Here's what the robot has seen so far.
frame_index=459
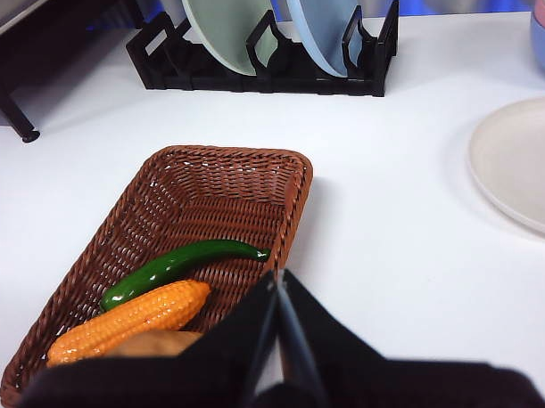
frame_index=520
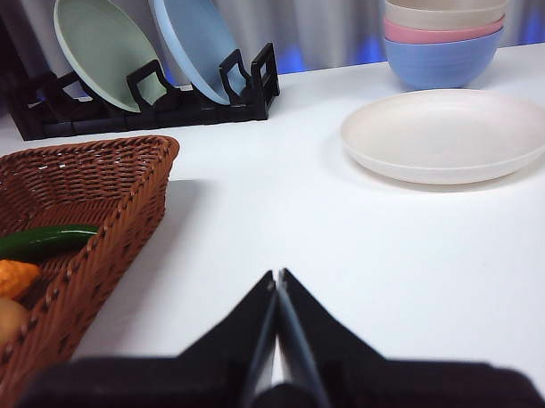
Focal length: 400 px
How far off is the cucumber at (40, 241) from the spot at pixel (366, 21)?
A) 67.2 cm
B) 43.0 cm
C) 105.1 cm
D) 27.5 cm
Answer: A)
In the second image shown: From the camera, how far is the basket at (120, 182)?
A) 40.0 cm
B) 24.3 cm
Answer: A)
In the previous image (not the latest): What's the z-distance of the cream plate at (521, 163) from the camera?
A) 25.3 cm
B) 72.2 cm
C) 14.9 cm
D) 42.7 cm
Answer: D)
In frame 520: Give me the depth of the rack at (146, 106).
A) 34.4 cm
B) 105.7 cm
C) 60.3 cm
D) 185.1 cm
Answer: C)
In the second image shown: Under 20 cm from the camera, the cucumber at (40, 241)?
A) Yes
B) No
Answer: B)
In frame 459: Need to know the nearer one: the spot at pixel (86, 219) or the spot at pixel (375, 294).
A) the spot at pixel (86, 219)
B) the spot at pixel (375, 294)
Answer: B)
